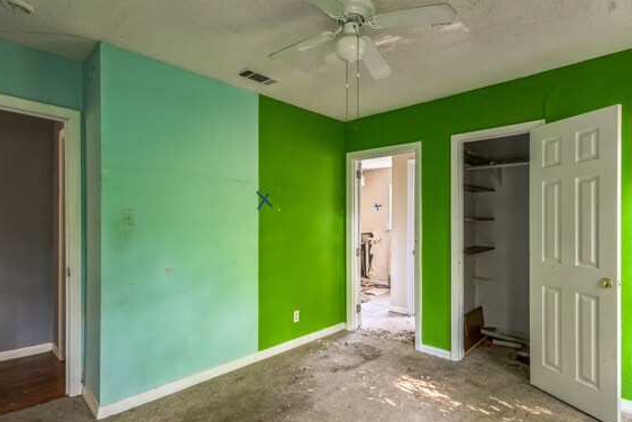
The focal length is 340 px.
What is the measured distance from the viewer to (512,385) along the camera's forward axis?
8.91 ft

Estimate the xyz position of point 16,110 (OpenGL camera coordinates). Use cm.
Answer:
(-202, 68, -235)

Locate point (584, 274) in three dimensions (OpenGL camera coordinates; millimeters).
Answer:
(1852, -436, -2298)

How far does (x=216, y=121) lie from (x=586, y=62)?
2928 mm

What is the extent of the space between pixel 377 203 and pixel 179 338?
506 centimetres

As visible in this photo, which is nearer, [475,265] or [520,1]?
[520,1]

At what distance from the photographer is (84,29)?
215cm

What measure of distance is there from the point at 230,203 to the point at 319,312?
5.44 feet

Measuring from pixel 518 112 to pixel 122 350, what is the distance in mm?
3537

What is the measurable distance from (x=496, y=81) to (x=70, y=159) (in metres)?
3.48

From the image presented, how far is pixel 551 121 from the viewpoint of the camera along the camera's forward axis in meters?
2.61

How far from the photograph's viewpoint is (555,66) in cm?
255

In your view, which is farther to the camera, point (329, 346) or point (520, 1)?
point (329, 346)

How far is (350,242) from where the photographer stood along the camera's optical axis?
13.4 feet

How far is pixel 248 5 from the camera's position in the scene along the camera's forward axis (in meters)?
1.85

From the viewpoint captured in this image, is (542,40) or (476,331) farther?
(476,331)

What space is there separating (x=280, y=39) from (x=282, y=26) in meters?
0.17

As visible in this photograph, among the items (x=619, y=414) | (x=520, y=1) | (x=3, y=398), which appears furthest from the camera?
(x=3, y=398)

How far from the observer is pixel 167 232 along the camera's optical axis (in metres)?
2.63

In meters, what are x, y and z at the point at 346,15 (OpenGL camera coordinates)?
(0.15, 0.98, -1.66)

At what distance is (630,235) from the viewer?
2.29 m

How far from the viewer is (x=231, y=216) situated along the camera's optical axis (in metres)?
3.03

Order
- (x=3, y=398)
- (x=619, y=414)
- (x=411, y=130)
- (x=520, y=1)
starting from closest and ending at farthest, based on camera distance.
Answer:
(x=520, y=1) → (x=619, y=414) → (x=3, y=398) → (x=411, y=130)
